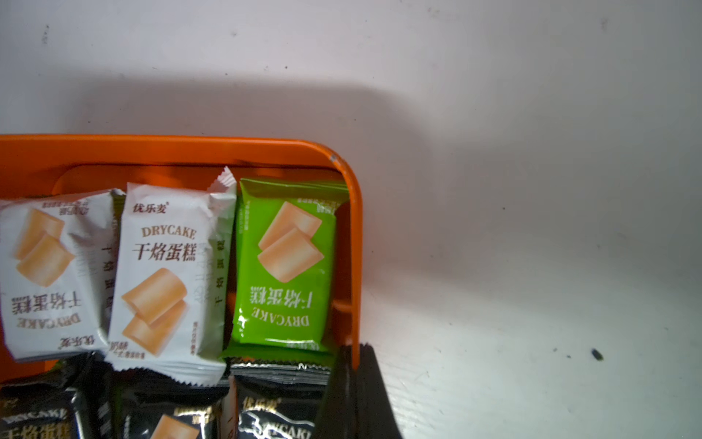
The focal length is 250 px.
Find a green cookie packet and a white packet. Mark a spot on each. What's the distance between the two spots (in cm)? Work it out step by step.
Green cookie packet: at (286, 221), depth ≈ 9.6 cm
White packet: at (166, 328), depth ≈ 9.5 cm
Gap across the image ≈ 6.0 cm
Depth gap = 9.6 - 9.5 = 0.1 cm
Straight-line distance = √(gap across the image² + depth gap²) = √(6.0² + 0.1²) = 6.0 cm
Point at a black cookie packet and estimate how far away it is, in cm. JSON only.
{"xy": [276, 407], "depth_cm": 9.8}
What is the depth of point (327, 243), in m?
0.095
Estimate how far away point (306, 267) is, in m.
0.095
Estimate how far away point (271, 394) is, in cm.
9.8
